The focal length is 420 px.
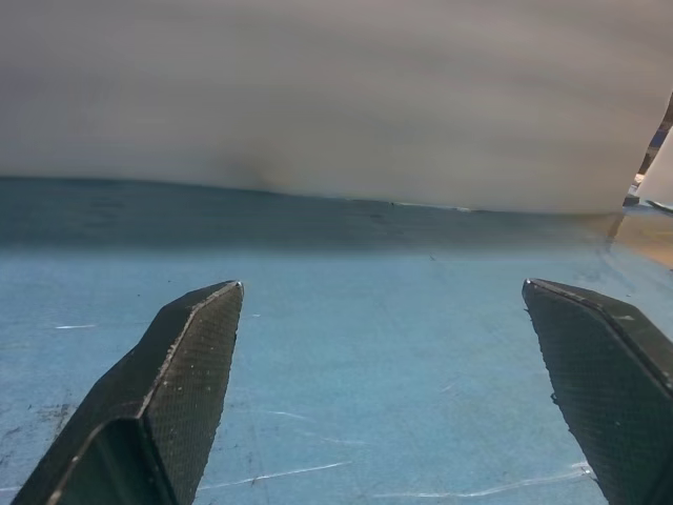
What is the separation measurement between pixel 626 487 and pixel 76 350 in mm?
279

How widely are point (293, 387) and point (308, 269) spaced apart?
16.7 cm

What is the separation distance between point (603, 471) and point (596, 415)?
0.034ft

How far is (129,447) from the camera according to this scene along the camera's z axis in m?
0.060

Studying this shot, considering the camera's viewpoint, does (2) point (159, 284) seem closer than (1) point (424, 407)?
No

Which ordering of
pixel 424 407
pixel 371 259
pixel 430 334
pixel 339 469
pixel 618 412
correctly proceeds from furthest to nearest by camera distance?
pixel 371 259 → pixel 430 334 → pixel 424 407 → pixel 339 469 → pixel 618 412

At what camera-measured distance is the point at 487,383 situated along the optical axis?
0.289 m

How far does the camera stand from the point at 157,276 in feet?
1.144

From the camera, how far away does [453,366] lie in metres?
0.301

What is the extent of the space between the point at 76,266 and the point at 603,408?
379 millimetres

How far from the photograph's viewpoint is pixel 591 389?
3.07 inches

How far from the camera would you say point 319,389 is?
0.255 metres

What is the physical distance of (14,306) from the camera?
11.02 inches

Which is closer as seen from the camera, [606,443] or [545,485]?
[606,443]

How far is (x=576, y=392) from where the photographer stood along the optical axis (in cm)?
8.3

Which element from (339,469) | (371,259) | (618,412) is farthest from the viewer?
(371,259)

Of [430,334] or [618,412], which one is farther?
[430,334]

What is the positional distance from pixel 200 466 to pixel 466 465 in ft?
0.604

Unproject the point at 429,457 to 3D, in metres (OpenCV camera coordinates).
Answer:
(0.049, 0.106, 0.221)

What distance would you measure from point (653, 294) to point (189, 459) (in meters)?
0.562

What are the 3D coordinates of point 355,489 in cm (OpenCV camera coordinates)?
(0.8, 11.0, 19.6)

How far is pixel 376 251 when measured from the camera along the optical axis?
47.4 centimetres

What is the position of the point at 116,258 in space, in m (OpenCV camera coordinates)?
(-0.200, -0.002, 0.365)
